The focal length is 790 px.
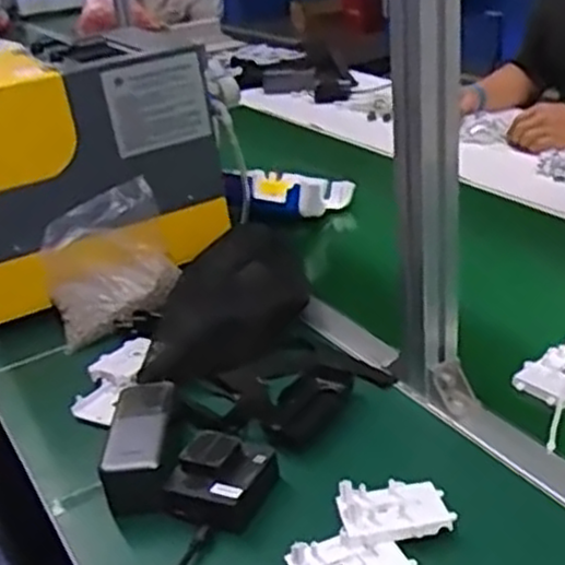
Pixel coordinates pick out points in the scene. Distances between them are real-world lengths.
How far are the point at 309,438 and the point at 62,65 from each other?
1.693ft

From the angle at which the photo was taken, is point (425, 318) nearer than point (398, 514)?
No

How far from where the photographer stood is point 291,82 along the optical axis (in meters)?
1.80

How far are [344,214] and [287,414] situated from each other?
0.54 meters

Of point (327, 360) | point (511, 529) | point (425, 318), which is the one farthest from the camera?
point (327, 360)

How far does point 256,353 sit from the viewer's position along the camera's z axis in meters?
0.88

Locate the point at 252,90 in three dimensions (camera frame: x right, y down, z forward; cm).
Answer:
(-6.9, -46.0, 198.0)

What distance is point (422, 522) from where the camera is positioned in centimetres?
58.1

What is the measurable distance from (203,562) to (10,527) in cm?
76.8

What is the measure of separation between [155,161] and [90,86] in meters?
0.11

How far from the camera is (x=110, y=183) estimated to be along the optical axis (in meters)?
0.94

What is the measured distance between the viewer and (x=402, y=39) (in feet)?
2.00

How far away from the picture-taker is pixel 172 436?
2.216 feet

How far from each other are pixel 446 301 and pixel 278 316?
22.5 cm

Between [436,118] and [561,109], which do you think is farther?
[561,109]

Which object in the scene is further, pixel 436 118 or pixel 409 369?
pixel 409 369

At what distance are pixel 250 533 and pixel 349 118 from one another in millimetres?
1258

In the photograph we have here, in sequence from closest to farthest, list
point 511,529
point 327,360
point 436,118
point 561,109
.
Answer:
point 511,529
point 436,118
point 327,360
point 561,109

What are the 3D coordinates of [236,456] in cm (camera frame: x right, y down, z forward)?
(-3.8, 14.7, 65.6)

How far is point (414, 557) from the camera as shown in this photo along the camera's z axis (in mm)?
570

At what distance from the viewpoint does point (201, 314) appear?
2.789 ft

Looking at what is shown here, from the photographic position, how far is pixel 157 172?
0.98 m

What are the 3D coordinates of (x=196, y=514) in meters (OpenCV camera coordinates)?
(-0.069, 0.185, 0.620)
